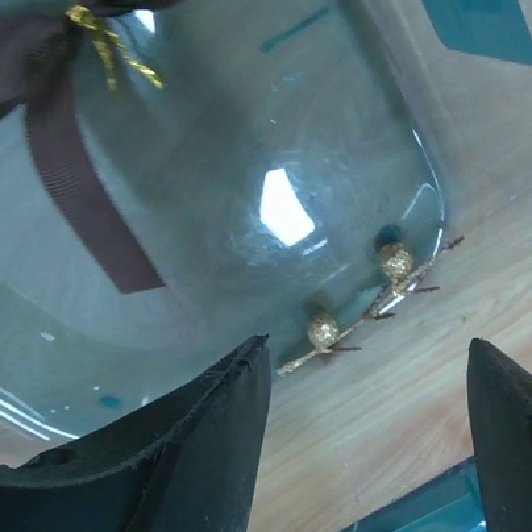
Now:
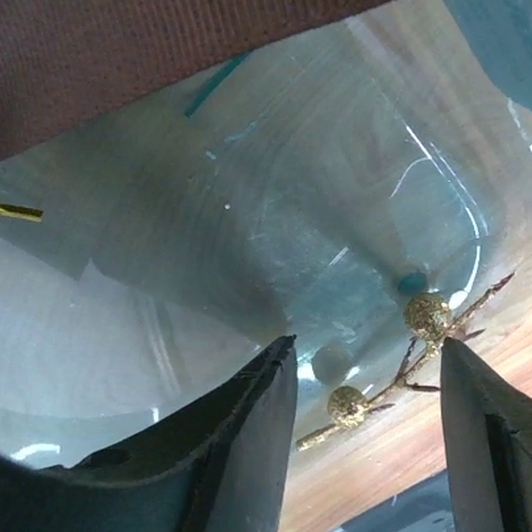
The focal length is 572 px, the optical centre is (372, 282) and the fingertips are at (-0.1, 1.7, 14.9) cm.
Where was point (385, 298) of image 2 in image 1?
[366, 244]
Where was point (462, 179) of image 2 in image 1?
[435, 149]
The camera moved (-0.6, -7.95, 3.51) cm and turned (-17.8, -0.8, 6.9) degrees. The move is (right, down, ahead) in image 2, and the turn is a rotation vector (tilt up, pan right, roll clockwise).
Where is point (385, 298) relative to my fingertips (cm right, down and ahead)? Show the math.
Match in image 1: (366, 244)
Lens distortion: small
Corrected for the turn = (366, 244) rotated by (17.8, 0.8, -6.9) degrees = (358, 57)
Parallax in y = 57 − 298 = -241 px
Pixels from centre = 57 − 282 = -225 px
Depth = (focal length × move down − pixels from centre × move ahead) ÷ parallax = (572 × (-7.95) − (-225) × 3.51) ÷ (-241) = (-4547.4 − (-789.75)) ÷ (-241) = -3757.65 ÷ (-241) = 15.6 cm
Right of the camera = (x − centre x) × depth ÷ focal length = (385 − 372) × 15.6 ÷ 572 = 0.4 cm
Down from the camera = (y − centre y) × depth ÷ focal length = (298 − 282) × 15.6 ÷ 572 = 0.4 cm
Offset = (right, down, depth) − fingertips = (0.4, 0.4, 15.6) − (-0.1, 1.7, 14.9) = (0.5, -1.3, 0.7) cm
Is that point where the fingertips would close? maybe
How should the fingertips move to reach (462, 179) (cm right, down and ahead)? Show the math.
Match in image 1: (435, 149)
Lens distortion: small
Corrected for the turn = (435, 149) rotated by (17.8, 0.8, -6.9) degrees = (422, -69)
Parallax in y = -69 − 179 = -248 px
Pixels from centre = -69 − 282 = -351 px
Depth = (focal length × move down − pixels from centre × move ahead) ÷ parallax = (572 × (-7.95) − (-351) × 3.51) ÷ (-248) = (-4547.4 − (-1232.01)) ÷ (-248) = -3315.39 ÷ (-248) = 13.4 cm
Right of the camera = (x − centre x) × depth ÷ focal length = (462 − 372) × 13.4 ÷ 572 = 2.1 cm
Down from the camera = (y − centre y) × depth ÷ focal length = (179 − 282) × 13.4 ÷ 572 = -2.4 cm
Offset = (right, down, depth) − fingertips = (2.1, -2.4, 13.4) − (-0.1, 1.7, 14.9) = (2.2, -4.1, -1.5) cm
Is that point where the fingertips would close? no
